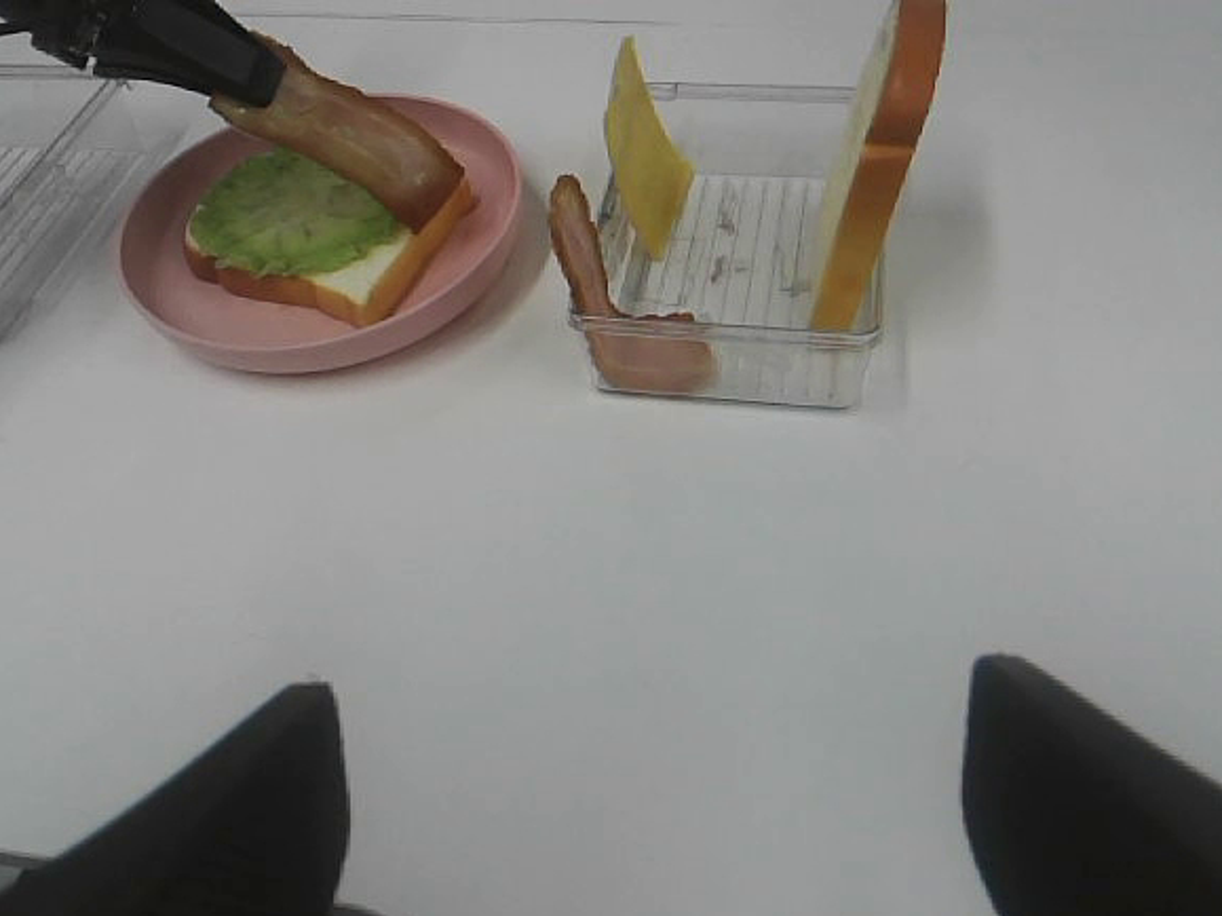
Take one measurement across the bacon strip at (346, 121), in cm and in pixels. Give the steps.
Real span ≈ 3.9 cm
Edges: (322, 164), (363, 93)
Span in pixels = sqrt((363 - 322)^2 + (164 - 93)^2) = 82 px
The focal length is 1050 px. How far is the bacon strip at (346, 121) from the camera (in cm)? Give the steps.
Distance = focal length * real span / span in pixels = 1050 * 3.9 / 82 = 49.9 cm
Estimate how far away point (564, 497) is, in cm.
44.6
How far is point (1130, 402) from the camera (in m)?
0.46
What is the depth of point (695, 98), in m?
0.56
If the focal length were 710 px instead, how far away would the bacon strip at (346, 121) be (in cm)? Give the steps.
Distance = focal length * real span / span in pixels = 710 * 3.9 / 82 = 33.8 cm
